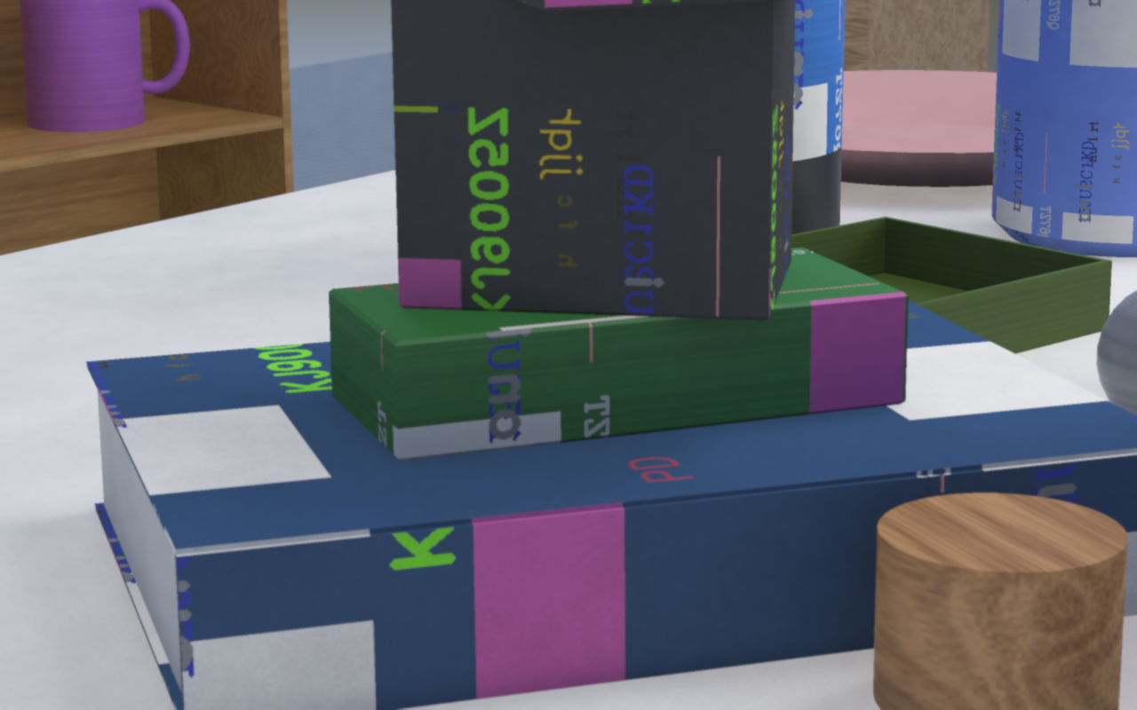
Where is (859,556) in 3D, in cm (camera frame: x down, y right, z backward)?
(3.8, 5.6, -46.3)

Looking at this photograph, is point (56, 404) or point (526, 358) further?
point (56, 404)

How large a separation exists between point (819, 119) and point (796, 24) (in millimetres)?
33

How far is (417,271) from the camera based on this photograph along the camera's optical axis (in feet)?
1.60

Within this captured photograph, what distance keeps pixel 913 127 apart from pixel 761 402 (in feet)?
1.88

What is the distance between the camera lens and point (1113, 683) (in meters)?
0.43

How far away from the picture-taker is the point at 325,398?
51.7cm

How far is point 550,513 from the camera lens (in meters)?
0.44

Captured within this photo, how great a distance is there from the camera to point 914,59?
333.1cm

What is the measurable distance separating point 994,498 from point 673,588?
0.06 m

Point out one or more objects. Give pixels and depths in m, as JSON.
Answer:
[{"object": "box", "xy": [612, 366], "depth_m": 0.482}]

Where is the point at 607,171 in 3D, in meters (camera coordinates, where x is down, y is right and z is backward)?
(-0.036, 0.008, -0.476)

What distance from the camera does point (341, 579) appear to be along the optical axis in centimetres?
43.2

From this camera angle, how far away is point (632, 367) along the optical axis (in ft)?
1.59

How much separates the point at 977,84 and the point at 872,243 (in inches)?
13.13

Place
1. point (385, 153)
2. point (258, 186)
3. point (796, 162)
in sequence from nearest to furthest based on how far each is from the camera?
point (796, 162)
point (258, 186)
point (385, 153)

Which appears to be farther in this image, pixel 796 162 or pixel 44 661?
pixel 796 162

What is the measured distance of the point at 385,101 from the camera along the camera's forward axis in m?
5.91
